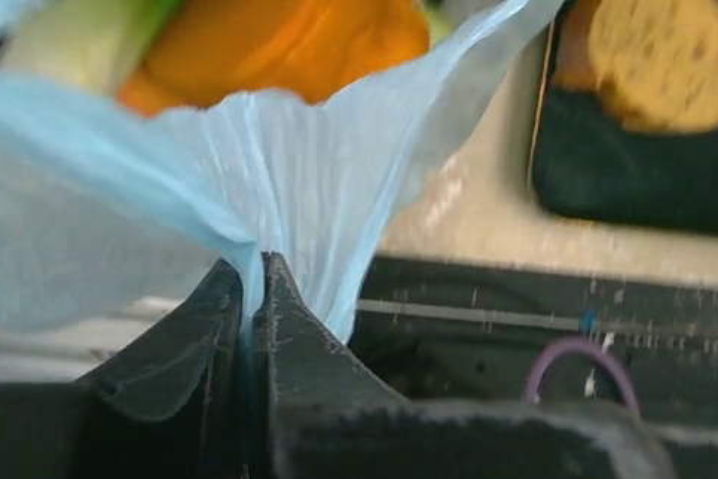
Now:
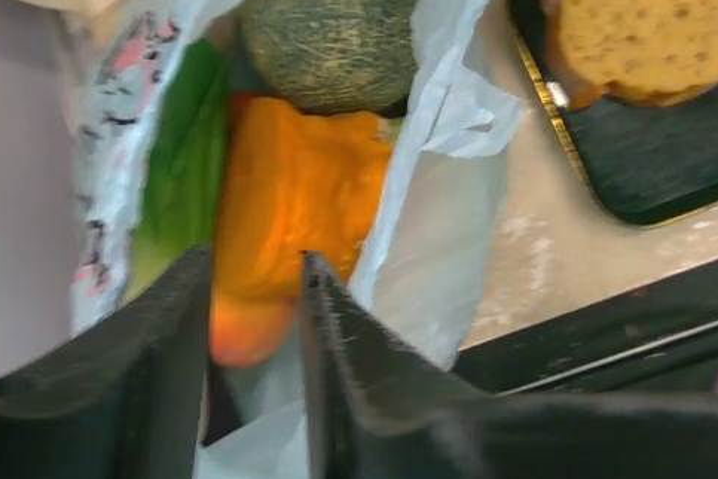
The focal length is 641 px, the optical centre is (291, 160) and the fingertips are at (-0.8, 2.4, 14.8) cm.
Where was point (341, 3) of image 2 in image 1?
out of view
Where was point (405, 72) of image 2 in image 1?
out of view
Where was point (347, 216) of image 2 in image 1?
[350, 65]
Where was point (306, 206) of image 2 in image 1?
[324, 31]
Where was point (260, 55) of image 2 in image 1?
out of view
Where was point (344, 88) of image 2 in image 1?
out of view
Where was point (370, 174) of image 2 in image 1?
[392, 38]
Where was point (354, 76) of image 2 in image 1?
out of view
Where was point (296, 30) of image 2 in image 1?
out of view
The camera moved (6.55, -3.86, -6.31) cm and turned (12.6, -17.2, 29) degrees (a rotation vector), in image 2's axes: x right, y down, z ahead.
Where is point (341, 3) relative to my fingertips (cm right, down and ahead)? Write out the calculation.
Same point in image 1: out of view, so can't triangulate
Depth by eye ≈ 32.9 cm
Right of the camera = (x - centre x) · depth / focal length = (341 - 291) · 32.9 / 641 = 2.6 cm
Down from the camera = (y - centre y) · depth / focal length = (3 - 160) · 32.9 / 641 = -8.1 cm
From the fingertips = (right, down, depth) - fingertips = (2.6, -8.1, 32.9) - (-0.8, 2.4, 14.8) = (3.4, -10.5, 18.1) cm
Is that point where the fingertips would close? no
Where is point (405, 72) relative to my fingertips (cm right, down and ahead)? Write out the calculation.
Same point in image 1: out of view, so can't triangulate
Depth by eye ≈ 35.4 cm
Right of the camera = (x - centre x) · depth / focal length = (405 - 291) · 35.4 / 641 = 6.3 cm
Down from the camera = (y - centre y) · depth / focal length = (72 - 160) · 35.4 / 641 = -4.9 cm
From the fingertips = (right, down, depth) - fingertips = (6.3, -4.9, 35.4) - (-0.8, 2.4, 14.8) = (7.1, -7.3, 20.6) cm
Is that point where the fingertips would close? no
